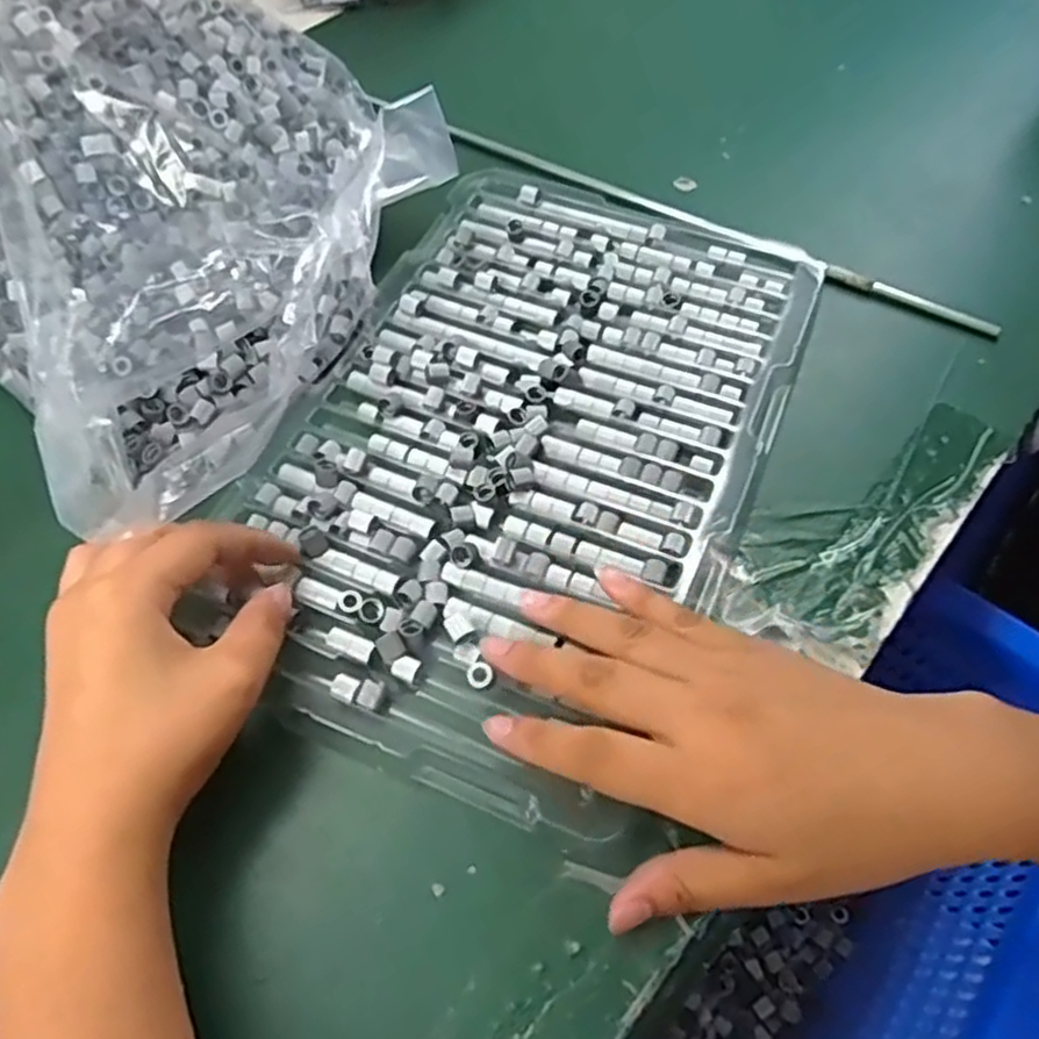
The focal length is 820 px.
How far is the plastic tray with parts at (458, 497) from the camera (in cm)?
35.9
